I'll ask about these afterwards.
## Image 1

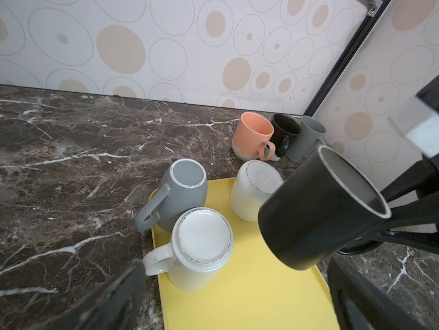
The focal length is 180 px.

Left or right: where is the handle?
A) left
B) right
A) left

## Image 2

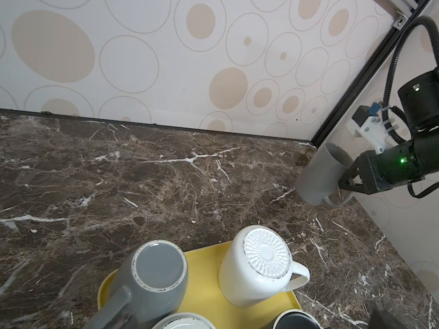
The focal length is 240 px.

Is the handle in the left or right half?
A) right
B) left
B) left

